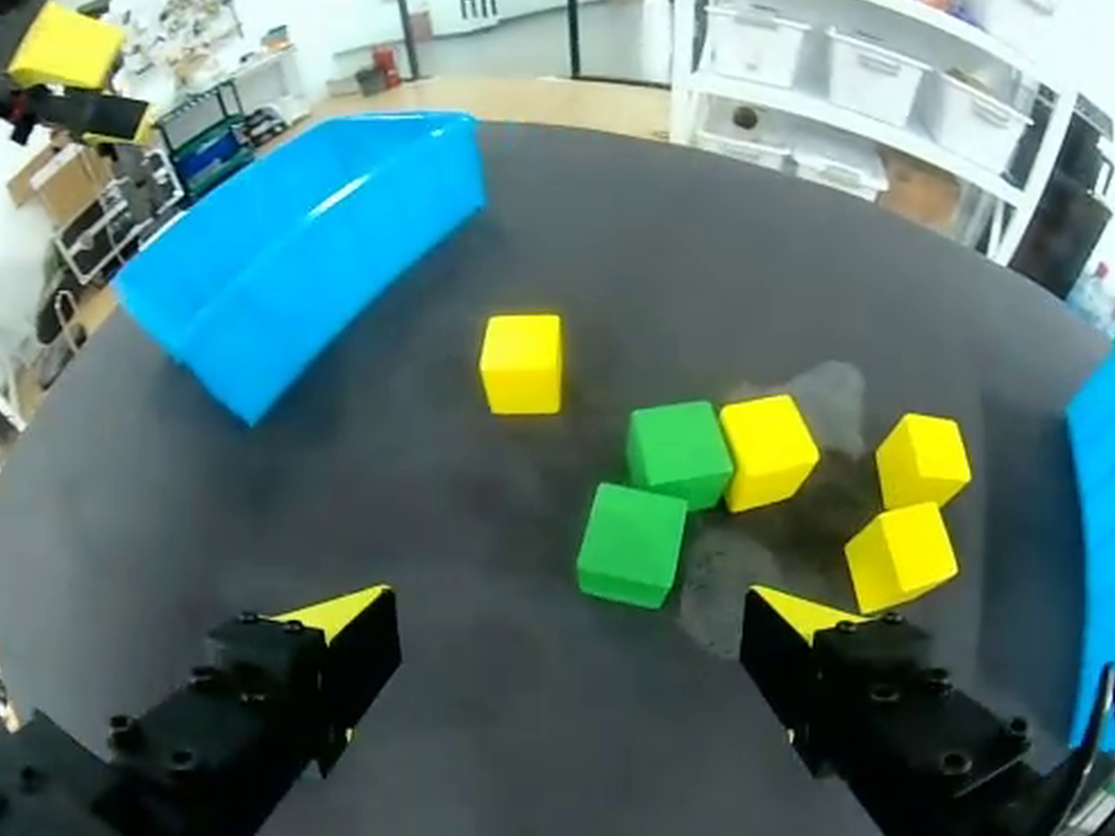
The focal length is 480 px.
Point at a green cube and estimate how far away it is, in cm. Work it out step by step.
Position in the image: (634, 528)
Edge pixels: (585, 535), (678, 557)
Apparent size = √((678 - 585)² + (557 - 535)²) = 96 px
Physical size ≈ 2.8 cm
Distance = focal length × physical size / apparent size = 480 × 2.8 / 96 = 14.0 cm
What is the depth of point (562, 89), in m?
2.43
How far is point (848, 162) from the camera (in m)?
1.09
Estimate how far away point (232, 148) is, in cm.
223.2
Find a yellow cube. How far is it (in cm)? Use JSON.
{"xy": [770, 444], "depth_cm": 15.8}
